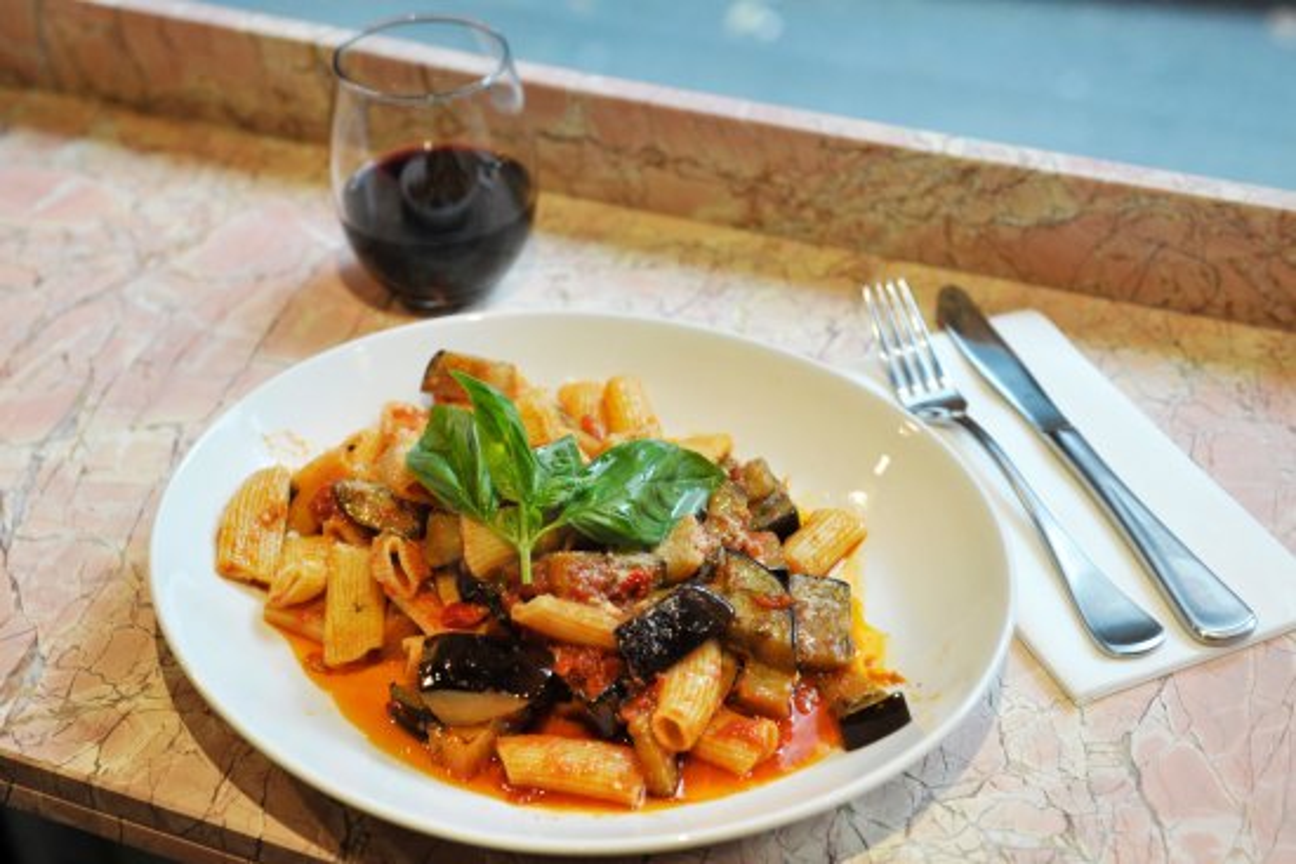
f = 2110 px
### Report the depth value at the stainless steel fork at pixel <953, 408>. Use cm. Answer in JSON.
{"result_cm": 72.3}

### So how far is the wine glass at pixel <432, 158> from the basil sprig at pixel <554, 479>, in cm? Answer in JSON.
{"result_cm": 18.2}

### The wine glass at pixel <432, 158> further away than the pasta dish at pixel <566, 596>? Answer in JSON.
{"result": true}

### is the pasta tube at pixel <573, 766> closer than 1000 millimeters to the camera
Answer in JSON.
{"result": true}

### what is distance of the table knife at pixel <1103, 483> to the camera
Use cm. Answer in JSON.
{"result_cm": 68.8}

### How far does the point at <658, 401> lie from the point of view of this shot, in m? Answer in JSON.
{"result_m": 0.727}

